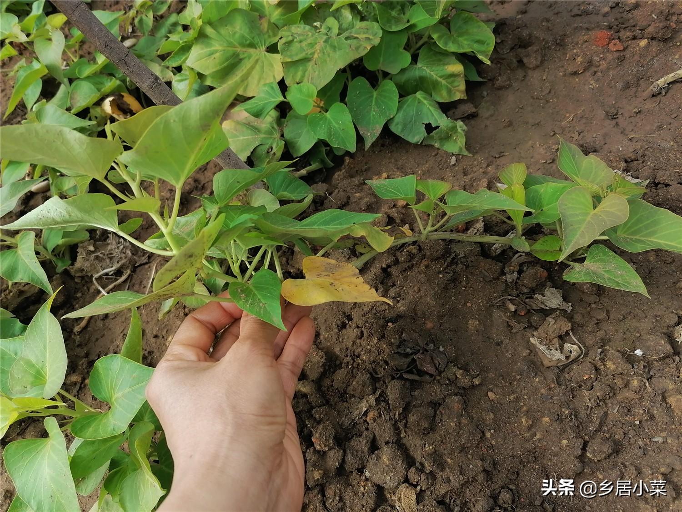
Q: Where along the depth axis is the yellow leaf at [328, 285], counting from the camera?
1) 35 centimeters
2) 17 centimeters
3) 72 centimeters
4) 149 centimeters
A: 1) 35 centimeters
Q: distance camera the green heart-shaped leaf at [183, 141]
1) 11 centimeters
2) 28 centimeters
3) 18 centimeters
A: 2) 28 centimeters
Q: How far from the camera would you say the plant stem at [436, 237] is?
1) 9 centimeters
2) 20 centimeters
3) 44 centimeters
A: 3) 44 centimeters
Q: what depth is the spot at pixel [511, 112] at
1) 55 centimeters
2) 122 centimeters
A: 1) 55 centimeters
